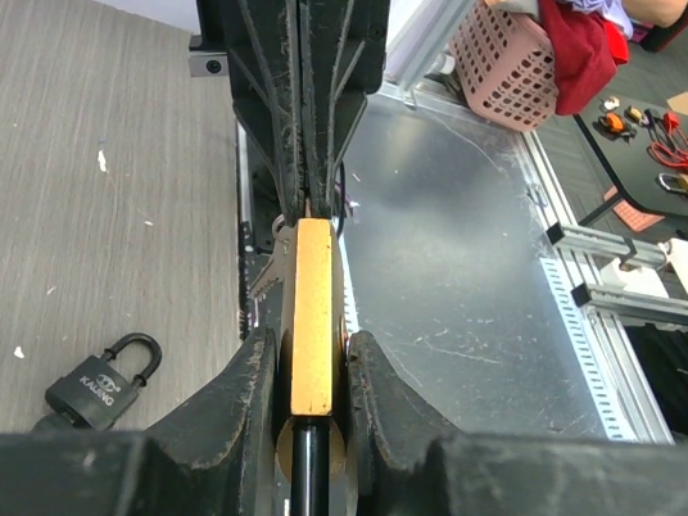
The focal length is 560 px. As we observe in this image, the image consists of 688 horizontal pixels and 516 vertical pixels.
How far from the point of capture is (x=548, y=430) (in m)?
0.66

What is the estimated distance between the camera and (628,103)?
1.40m

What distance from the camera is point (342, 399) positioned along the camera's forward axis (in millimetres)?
120

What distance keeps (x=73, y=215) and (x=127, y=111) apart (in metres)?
0.17

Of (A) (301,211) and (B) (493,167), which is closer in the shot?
(A) (301,211)

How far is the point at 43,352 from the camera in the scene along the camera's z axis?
44.9 cm

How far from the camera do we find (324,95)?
16.9cm

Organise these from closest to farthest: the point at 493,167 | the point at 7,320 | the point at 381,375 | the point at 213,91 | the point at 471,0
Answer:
1. the point at 381,375
2. the point at 7,320
3. the point at 213,91
4. the point at 471,0
5. the point at 493,167

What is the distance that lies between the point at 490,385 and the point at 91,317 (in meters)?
0.45

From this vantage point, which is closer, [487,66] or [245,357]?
[245,357]

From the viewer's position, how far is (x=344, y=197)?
0.67 meters

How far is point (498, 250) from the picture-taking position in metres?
0.81

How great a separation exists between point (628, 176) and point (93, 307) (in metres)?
1.11

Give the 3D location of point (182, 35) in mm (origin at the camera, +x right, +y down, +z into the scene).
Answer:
(-226, -310, 772)

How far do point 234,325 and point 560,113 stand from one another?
0.65 metres

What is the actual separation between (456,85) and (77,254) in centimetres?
74.7

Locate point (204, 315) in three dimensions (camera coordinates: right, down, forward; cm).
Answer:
(-13.8, 5.7, 54.0)

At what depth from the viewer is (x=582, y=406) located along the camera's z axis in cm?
71.0

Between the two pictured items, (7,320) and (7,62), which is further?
(7,62)

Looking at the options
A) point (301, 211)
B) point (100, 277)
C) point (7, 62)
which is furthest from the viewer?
point (7, 62)

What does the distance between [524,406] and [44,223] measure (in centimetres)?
56.1

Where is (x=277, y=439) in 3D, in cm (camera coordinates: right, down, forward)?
(-1.4, 3.9, 11.8)

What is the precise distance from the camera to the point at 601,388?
0.75 metres
